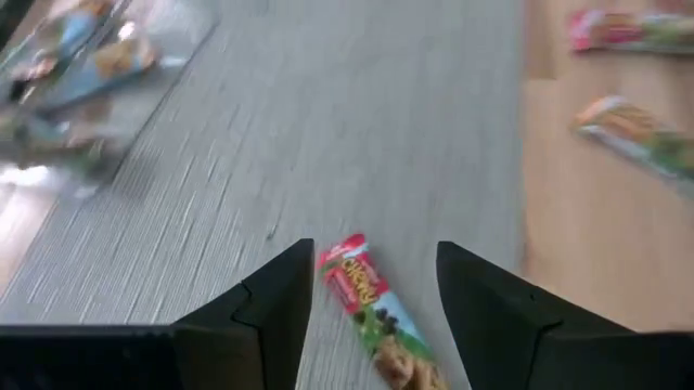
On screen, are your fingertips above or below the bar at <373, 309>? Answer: above
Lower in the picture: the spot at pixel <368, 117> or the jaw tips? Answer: the jaw tips
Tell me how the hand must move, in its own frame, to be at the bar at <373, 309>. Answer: right: 5mm, then down: 90mm, then forward: 93mm
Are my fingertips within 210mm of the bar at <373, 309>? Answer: yes
